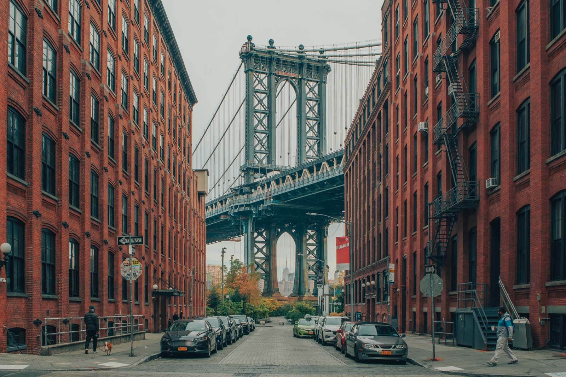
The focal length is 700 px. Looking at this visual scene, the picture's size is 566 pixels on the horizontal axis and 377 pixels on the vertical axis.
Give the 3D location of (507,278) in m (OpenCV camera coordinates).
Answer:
(8.27, 3.31, 25.72)

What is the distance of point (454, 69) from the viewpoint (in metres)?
32.5

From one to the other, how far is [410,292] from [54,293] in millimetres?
22840

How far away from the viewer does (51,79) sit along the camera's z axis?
86.5 feet

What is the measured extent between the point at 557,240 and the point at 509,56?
7.64 meters

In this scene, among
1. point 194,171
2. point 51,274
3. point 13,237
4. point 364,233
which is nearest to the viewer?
point 13,237

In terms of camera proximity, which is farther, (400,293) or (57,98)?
(400,293)

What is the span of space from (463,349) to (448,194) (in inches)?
349

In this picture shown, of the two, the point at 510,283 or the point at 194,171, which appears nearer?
the point at 510,283

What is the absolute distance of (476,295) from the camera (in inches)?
1070

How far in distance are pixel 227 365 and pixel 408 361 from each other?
5904 mm

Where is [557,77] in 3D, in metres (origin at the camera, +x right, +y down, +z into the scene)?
(8.85, -3.58, 22.48)

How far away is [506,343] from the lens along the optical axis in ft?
63.1

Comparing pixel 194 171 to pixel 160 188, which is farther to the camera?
pixel 194 171

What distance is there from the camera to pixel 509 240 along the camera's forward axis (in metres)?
25.7

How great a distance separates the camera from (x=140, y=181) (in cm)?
4300

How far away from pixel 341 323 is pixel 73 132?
1568cm

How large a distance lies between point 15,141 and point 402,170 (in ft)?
91.6

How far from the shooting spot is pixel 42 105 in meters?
24.5

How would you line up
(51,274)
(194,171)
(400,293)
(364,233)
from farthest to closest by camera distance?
(194,171), (364,233), (400,293), (51,274)

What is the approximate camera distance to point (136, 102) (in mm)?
43094

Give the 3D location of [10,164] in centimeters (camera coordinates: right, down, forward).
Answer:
(-857, -75, 2198)

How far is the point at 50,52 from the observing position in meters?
26.0
